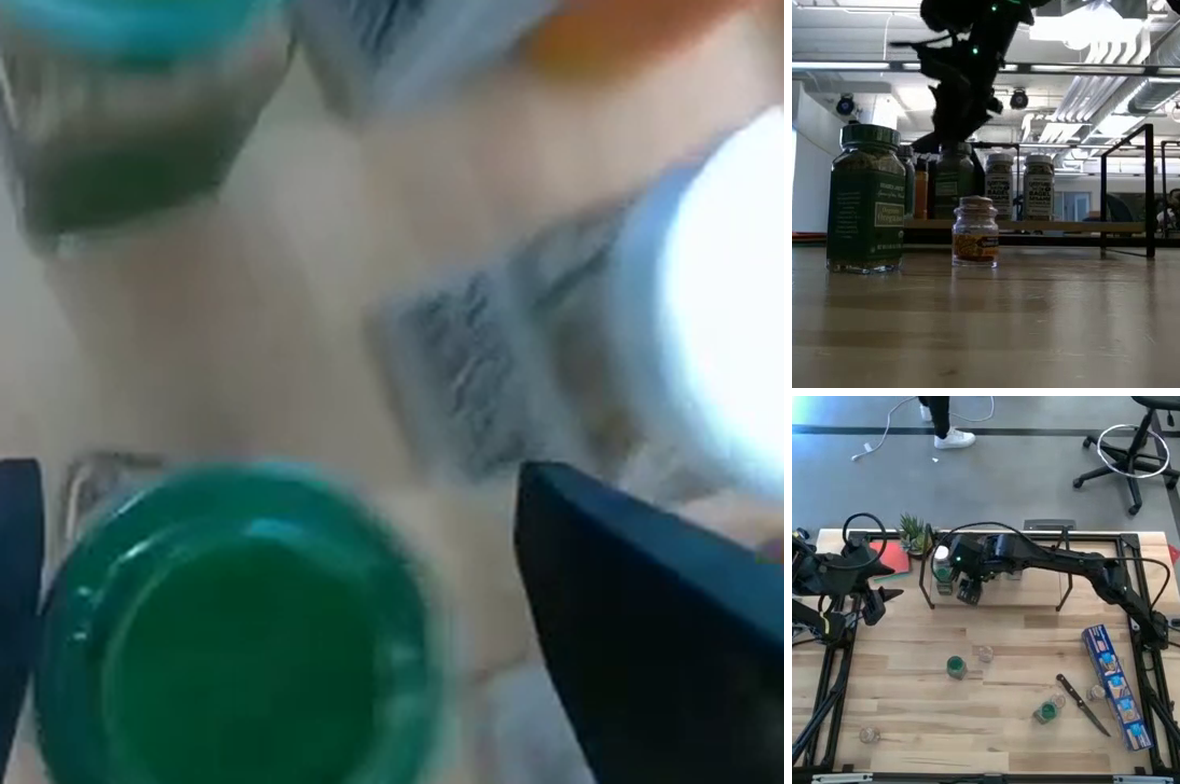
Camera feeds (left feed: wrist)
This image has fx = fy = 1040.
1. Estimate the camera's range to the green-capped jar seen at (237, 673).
4.1 inches
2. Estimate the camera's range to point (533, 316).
5.9 inches
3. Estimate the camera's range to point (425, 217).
9.0 inches
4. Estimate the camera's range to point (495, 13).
7.1 inches
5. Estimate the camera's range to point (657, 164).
9.8 inches
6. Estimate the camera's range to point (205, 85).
4.9 inches
